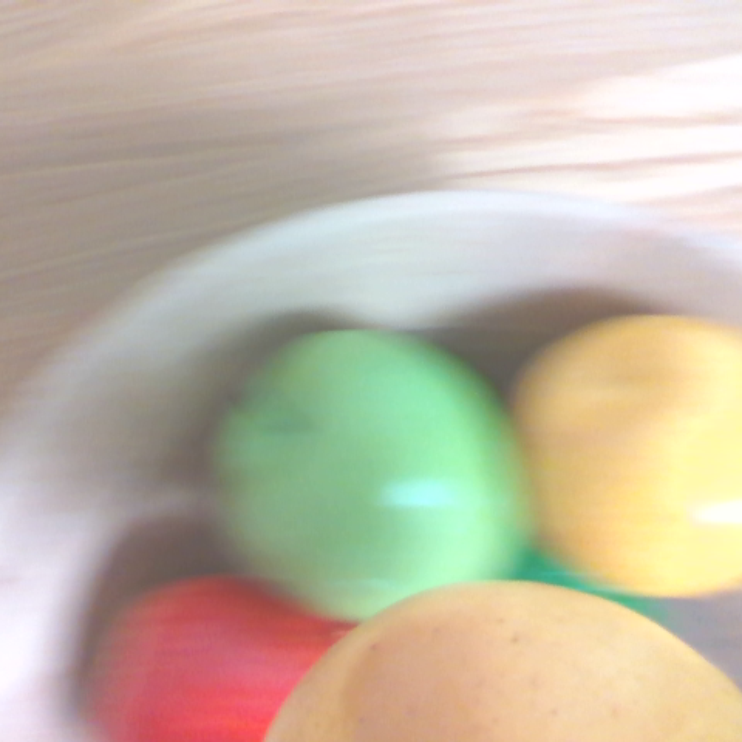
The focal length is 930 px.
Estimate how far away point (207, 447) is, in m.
0.321
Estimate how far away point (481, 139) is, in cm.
36.4
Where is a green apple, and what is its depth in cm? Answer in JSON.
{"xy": [365, 469], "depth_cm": 23.4}
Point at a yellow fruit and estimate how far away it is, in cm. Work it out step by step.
Pixel: (650, 452)
Edge pixels: (648, 317), (648, 594)
Size in the image = 594 - 317 = 277 px
Real size ≈ 6.9 cm
Distance = focal length · real size / size in the image = 930 · 6.9 / 277 = 23.2 cm
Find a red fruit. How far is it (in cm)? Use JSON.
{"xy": [206, 665], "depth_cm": 26.2}
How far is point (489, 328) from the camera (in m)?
0.281
